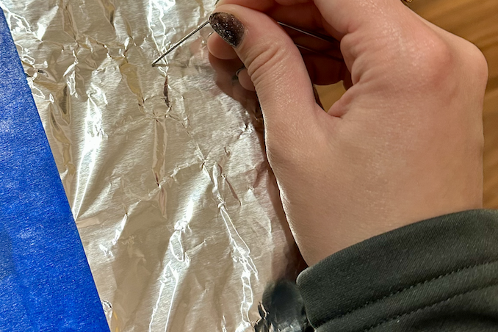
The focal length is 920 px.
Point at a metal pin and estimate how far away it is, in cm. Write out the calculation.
Position in the image: (282, 24)
Endpoints: (151, 64), (336, 40)
Apparent size = √((336 − 151)² + (64 − 40)²) = 187 px
Real size ≈ 7.0 cm
Depth = focal length × real size ÷ apparent size = 920 × 7.0 ÷ 187 = 34.4 cm
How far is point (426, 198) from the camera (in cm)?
30.4
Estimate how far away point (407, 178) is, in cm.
30.5
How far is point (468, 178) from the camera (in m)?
0.312
